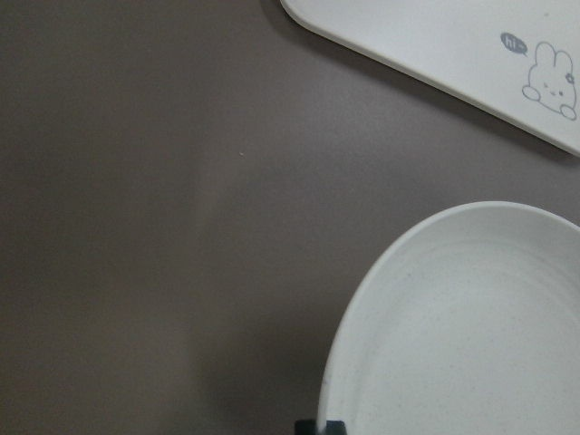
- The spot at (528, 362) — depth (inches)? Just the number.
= 8.1
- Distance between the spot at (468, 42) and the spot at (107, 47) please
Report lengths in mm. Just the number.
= 253
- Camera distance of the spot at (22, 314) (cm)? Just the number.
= 20.5
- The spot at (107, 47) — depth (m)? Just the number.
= 0.238
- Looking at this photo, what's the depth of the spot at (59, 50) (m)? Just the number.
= 0.229
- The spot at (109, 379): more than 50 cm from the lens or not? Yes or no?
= No
